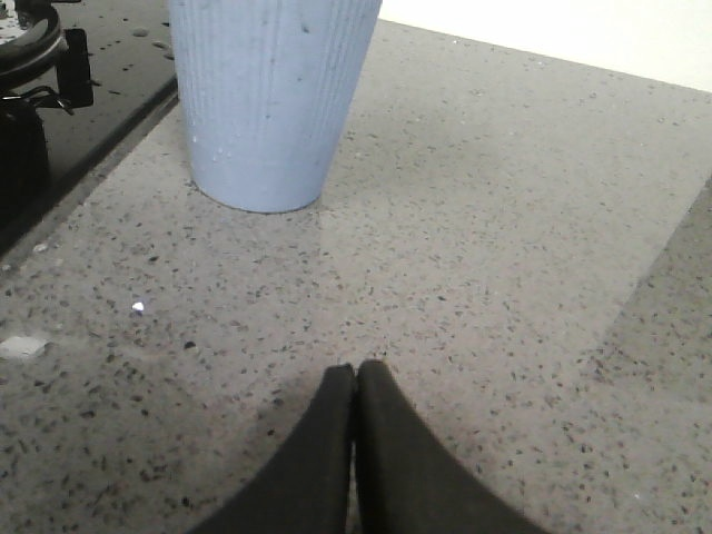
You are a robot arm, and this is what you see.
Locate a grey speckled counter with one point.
512,223
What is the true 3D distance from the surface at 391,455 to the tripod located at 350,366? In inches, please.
I don't see the tripod anywhere in the frame.
